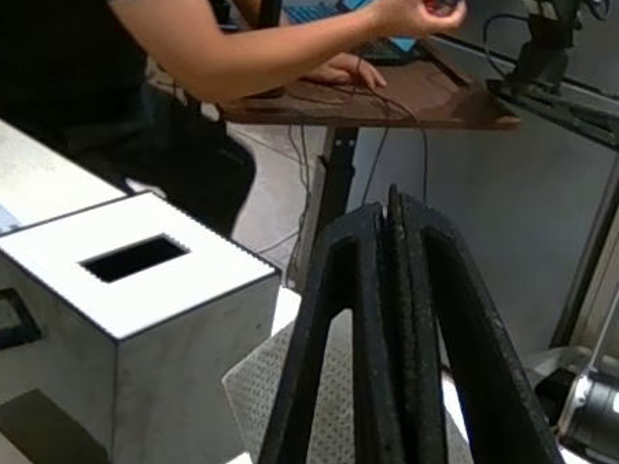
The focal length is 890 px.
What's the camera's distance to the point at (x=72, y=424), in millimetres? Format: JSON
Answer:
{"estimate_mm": 542}
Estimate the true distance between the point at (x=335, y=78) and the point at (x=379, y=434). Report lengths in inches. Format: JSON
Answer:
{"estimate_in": 54.6}
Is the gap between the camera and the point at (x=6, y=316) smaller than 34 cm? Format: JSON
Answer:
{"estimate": false}
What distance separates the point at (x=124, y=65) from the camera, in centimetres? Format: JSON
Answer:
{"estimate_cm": 132.4}
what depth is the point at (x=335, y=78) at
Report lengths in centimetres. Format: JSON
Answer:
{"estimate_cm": 144.8}
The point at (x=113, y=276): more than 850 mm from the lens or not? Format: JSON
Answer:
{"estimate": false}
